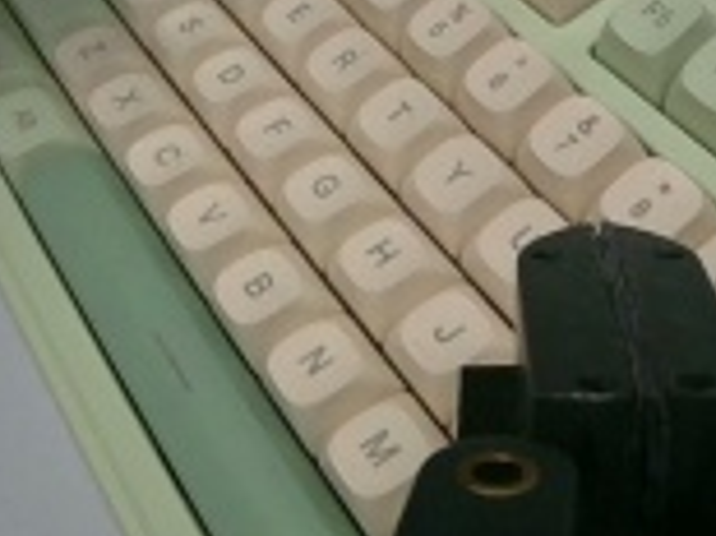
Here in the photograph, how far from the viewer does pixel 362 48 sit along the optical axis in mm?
196

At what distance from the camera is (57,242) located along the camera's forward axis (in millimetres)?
194

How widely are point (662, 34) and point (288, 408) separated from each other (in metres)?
0.090

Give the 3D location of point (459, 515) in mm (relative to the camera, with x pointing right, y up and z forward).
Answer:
(6, -15, 62)

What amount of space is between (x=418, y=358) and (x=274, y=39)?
8.3 cm

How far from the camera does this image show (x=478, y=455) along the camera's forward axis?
0.225 feet

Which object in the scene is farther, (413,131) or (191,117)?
(191,117)

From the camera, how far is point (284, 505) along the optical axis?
0.496 feet

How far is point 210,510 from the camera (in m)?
0.155

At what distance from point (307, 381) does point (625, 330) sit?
8.8 centimetres

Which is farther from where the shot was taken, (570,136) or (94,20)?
(94,20)

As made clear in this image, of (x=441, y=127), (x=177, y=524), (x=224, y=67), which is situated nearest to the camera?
(x=177, y=524)

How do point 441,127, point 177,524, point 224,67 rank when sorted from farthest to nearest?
1. point 224,67
2. point 441,127
3. point 177,524

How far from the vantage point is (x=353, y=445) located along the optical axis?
151mm

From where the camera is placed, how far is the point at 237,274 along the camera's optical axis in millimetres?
175

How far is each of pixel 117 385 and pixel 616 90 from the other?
10.0cm

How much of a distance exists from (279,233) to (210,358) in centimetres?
2.7

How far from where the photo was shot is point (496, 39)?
18.6cm

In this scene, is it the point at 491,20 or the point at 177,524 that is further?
the point at 491,20

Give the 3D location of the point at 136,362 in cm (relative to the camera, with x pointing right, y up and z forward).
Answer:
(-3.6, -1.5, 17.3)

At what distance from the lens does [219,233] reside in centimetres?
18.0

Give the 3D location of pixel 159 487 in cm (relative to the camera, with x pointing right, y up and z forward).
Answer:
(-3.0, -3.4, 16.2)

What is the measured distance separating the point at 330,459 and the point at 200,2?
0.111 metres
